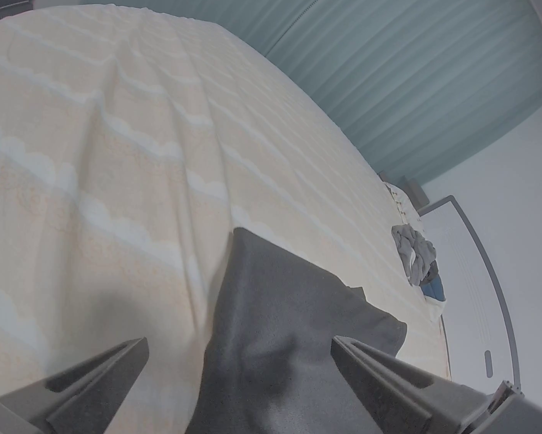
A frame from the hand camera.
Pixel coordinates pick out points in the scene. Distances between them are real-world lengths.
Question: The spot at (x=270, y=138) is how far from the spot at (x=300, y=66)?
Answer: About 131.8 cm apart.

Question: The spot at (x=388, y=322) is how far from the spot at (x=160, y=202)?
Answer: About 30.5 cm apart.

Question: The spot at (x=394, y=105) is how far from the spot at (x=203, y=428)?
Answer: About 184.2 cm apart.

Question: How much distance separates the camera from the spot at (x=203, y=428)?
Answer: Roughly 6.5 cm from the viewpoint.

Question: Which is nearer to us in this shot, the spot at (x=160, y=202) or the spot at (x=270, y=138)?
Answer: The spot at (x=160, y=202), I think.

Question: Tell me the distance from the camera to the spot at (x=388, y=322).
Answer: About 23.6 cm.

